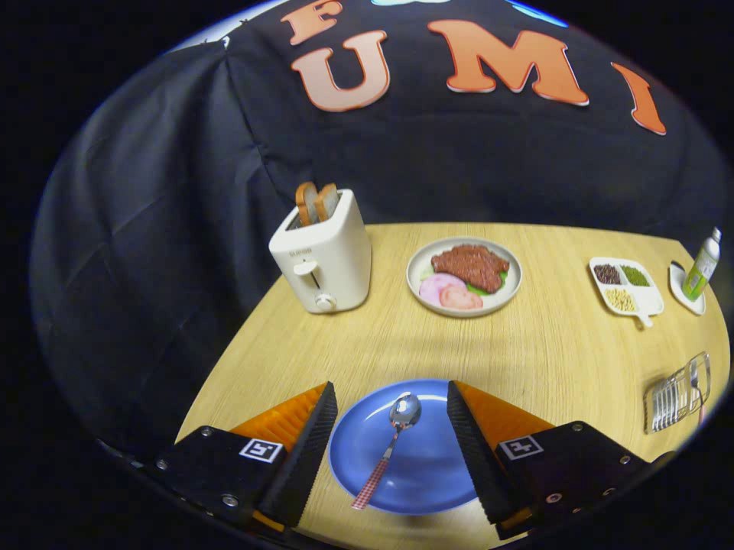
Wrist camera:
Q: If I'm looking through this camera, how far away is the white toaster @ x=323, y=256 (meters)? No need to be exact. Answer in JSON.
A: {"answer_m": 0.35}
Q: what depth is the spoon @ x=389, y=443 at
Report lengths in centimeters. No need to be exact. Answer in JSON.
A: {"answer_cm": 21}
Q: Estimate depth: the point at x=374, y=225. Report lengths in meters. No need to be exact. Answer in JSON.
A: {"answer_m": 0.68}
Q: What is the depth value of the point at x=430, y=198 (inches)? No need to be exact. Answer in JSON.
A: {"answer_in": 25}
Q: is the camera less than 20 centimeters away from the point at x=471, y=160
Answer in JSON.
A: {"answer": false}
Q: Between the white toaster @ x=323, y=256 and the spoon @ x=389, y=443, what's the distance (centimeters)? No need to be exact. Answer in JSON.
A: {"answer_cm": 29}
